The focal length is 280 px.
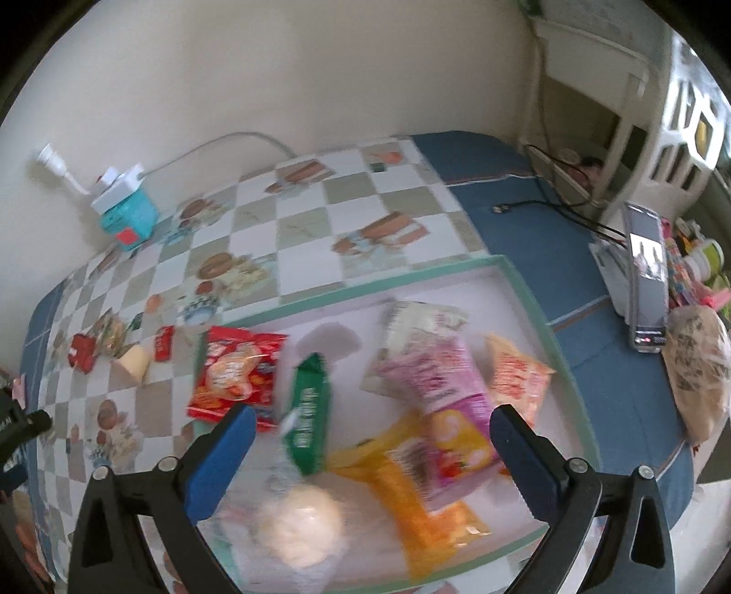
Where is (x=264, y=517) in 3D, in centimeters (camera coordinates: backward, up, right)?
(-12.0, -10.9, -5.9)

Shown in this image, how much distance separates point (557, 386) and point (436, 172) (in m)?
0.310

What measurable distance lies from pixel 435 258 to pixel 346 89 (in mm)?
313

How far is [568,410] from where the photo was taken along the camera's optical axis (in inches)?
6.97

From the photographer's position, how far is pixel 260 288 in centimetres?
27.3

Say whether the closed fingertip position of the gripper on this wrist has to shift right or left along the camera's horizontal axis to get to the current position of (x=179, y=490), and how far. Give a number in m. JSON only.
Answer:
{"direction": "left", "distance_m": 0.053}

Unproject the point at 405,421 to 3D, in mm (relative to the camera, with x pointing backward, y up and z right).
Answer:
(-177, -67, 23)

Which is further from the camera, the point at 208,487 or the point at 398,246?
the point at 398,246

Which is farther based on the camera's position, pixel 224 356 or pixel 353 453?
pixel 224 356

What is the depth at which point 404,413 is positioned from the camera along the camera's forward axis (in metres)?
0.203

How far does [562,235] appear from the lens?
282 mm

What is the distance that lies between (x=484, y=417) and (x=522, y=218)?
273mm

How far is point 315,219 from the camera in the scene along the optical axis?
314mm

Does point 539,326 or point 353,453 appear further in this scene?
point 539,326

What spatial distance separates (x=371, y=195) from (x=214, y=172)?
11.13 inches

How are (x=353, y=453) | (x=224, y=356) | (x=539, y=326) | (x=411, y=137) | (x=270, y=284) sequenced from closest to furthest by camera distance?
(x=353, y=453), (x=224, y=356), (x=539, y=326), (x=270, y=284), (x=411, y=137)

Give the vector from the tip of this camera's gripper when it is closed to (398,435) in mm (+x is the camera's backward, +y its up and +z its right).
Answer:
(-40, -36, 17)

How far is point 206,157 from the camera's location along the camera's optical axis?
34.2cm

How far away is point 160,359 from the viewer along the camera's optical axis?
9.44 inches

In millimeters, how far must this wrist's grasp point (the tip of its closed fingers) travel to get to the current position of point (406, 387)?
46

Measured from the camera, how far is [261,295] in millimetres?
269

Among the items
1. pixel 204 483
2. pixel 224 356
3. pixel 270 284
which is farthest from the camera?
pixel 270 284

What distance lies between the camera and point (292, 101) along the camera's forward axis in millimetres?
315

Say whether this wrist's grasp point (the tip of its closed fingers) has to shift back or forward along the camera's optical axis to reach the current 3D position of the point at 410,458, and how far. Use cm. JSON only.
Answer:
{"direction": "forward", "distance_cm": 2.2}

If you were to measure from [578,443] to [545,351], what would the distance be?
8.5 centimetres

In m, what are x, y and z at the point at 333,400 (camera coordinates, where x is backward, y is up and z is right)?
(-0.212, -0.061, -0.029)

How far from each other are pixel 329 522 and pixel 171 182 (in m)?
0.526
